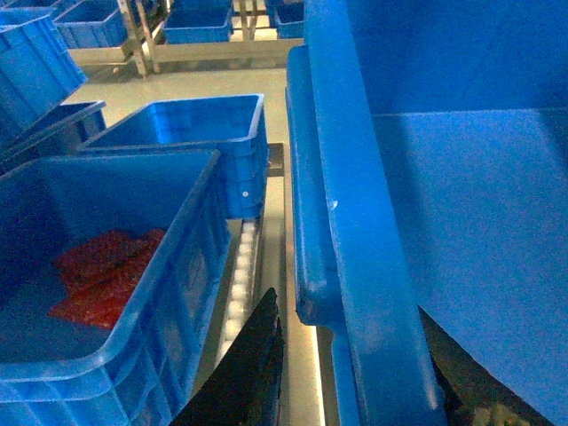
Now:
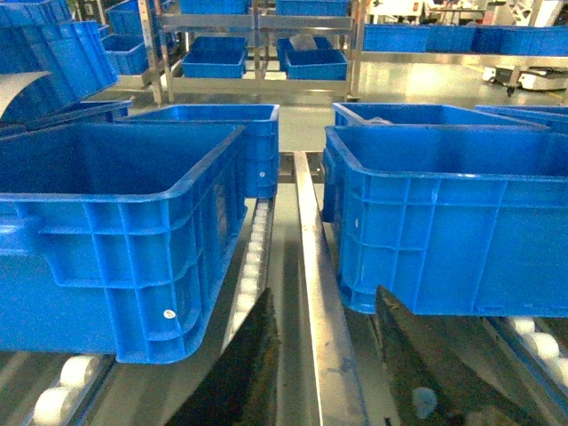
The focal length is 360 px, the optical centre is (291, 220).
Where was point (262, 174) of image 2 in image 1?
[245, 194]
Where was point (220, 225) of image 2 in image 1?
[194, 294]
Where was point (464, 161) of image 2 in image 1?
hidden
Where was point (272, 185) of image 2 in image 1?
[257, 203]
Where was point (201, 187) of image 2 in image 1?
[156, 297]
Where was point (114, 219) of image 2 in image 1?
[47, 388]
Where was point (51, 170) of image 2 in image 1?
[13, 223]
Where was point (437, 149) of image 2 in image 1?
hidden
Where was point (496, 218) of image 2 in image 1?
hidden
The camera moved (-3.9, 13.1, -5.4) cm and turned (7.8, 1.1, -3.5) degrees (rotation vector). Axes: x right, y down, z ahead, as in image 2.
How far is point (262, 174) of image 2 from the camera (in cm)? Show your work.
Same point in image 1: (245, 194)
Lens distortion: small
With the camera's turn undone = (245, 194) rotated by (-7.8, -1.1, 3.5) degrees = (238, 240)
Disparity in y = 240 - 174 = 66 px
Pixels from centre = 240 - 220 = 20 px
Depth = (focal length * move down - pixels from centre * move ahead) / disparity = (360 * 13.1 - 20 * (-5.4)) / 66 = (4716 - (-108)) / 66 = 4824 / 66 = 73.1 cm
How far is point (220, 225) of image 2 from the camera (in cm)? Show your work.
Same point in image 1: (194, 294)
Lens distortion: small
With the camera's turn undone = (194, 294) rotated by (-7.8, -1.1, 3.5) degrees = (177, 341)
Disparity in y = 341 - 225 = 116 px
Pixels from centre = 341 - 220 = 121 px
Depth = (focal length * move down - pixels from centre * move ahead) / disparity = (360 * 13.1 - 121 * (-5.4)) / 116 = (4716 - (-653.4)) / 116 = 5369.4 / 116 = 46.3 cm
